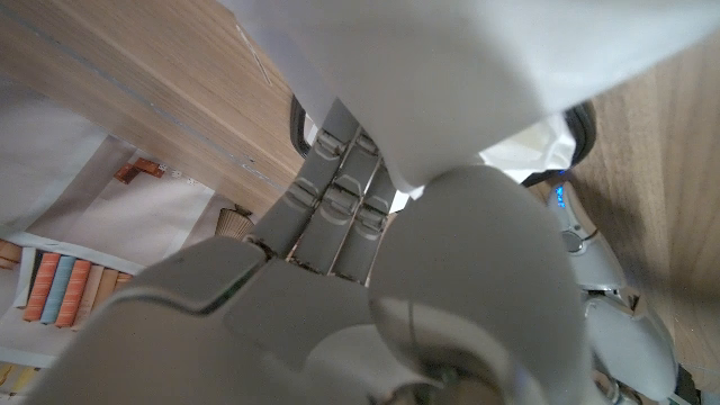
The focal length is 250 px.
Roughly how much farther back than the spot at pixel [327, 134] is the spot at pixel [69, 212], in centimetres? Roughly is fine. Just the number.
Answer:
35
Can you tell if the spot at pixel [324, 167] is more than 20 cm away from the camera?
Answer:
no
Estimate depth: the spot at pixel [370, 151]. (in centimetres) Roughly is fine. Just the number.
Answer:
10
